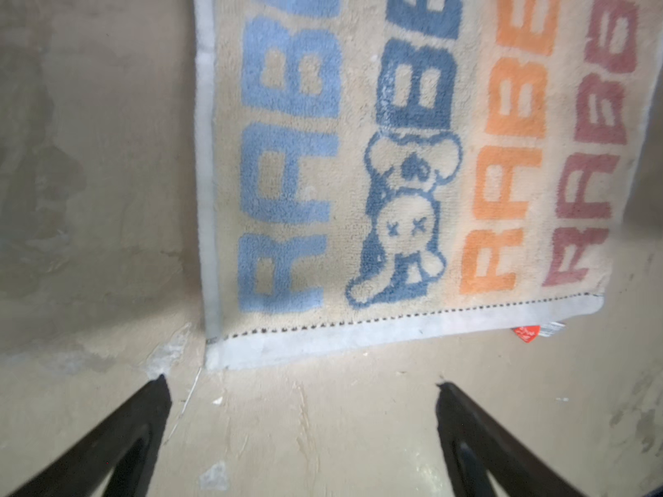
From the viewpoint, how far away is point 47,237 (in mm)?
98

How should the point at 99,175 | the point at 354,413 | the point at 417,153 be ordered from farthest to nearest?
1. the point at 354,413
2. the point at 417,153
3. the point at 99,175

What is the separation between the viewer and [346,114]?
12.8 centimetres

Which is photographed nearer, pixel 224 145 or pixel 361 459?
pixel 224 145

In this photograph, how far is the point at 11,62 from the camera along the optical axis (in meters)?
0.085

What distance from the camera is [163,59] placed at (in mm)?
102

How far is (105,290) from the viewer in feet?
0.358

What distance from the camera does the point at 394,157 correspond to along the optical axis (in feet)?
0.458

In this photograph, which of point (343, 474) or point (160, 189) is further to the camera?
point (343, 474)

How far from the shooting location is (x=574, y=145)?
0.603 feet

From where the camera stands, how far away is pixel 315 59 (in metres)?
0.119

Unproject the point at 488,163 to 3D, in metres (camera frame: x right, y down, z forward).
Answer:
(0.085, -0.044, 0.161)

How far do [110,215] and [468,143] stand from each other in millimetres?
175

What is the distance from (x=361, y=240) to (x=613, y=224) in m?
0.191

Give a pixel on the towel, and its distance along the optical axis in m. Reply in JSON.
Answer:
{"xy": [415, 172], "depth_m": 0.146}

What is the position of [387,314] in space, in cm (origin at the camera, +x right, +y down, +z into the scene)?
(3.0, 3.4, 16.1)

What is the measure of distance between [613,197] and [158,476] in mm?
315

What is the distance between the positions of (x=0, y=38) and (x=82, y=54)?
0.081ft
